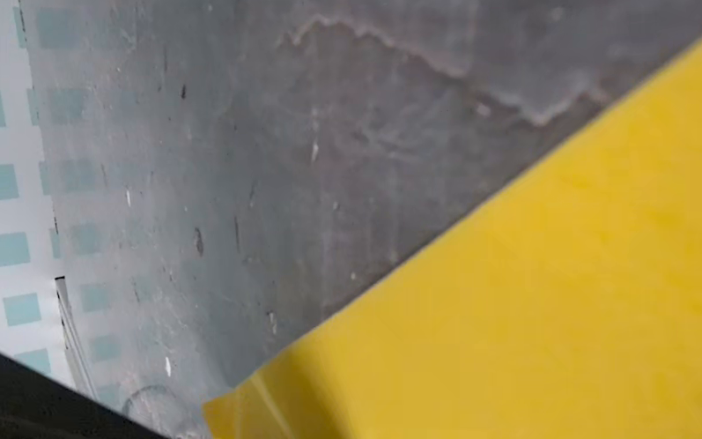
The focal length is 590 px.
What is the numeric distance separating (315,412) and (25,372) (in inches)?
1.90

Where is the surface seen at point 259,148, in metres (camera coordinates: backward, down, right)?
(-0.113, -0.011, -0.017)

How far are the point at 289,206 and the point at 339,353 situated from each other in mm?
27

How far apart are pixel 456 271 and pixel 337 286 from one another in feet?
0.099

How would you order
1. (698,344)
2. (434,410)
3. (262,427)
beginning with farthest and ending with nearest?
(262,427) → (434,410) → (698,344)

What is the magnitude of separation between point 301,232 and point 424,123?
37mm

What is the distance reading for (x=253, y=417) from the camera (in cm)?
12.4

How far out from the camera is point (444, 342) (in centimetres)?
6.8

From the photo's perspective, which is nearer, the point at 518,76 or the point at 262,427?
the point at 518,76

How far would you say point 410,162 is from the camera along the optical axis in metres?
0.074

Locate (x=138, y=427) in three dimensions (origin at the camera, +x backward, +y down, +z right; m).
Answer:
(-0.093, 0.032, -0.034)

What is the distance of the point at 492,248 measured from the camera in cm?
6.1

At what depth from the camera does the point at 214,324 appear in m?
0.151

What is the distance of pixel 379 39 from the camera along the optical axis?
0.076m

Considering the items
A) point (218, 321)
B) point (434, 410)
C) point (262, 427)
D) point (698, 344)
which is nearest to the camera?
point (698, 344)

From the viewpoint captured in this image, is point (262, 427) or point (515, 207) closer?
point (515, 207)

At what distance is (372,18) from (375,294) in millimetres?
33

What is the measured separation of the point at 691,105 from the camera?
4.3cm

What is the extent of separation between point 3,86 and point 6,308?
0.196 metres

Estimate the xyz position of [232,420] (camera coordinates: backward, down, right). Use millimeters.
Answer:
(-133, 44, -27)

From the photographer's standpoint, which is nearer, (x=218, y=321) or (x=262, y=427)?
(x=262, y=427)

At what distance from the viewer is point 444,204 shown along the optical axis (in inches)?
2.69

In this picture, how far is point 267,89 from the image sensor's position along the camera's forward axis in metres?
0.106
